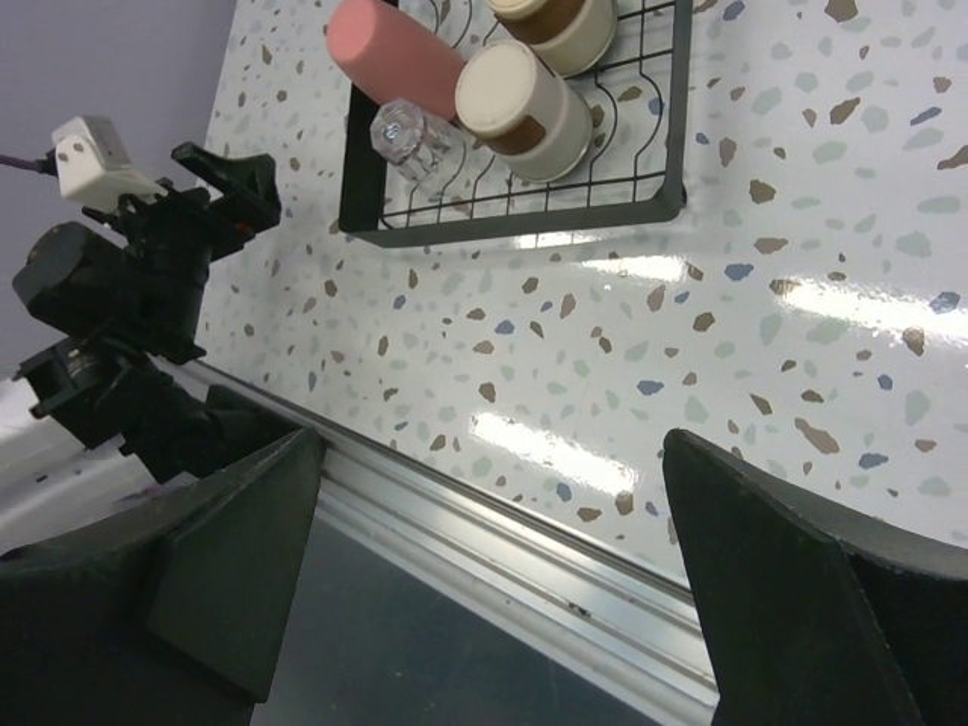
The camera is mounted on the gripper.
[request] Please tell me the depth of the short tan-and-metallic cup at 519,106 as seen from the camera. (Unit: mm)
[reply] 386 mm.
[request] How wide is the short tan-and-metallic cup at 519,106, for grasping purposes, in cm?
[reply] 6.5 cm.
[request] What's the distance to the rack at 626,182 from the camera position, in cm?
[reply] 46.1 cm.
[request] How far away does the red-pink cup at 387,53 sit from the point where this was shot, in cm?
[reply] 44.8 cm.
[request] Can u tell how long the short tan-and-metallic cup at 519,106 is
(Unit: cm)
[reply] 10.5 cm.
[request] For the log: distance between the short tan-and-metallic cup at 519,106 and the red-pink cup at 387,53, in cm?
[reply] 13.4 cm.
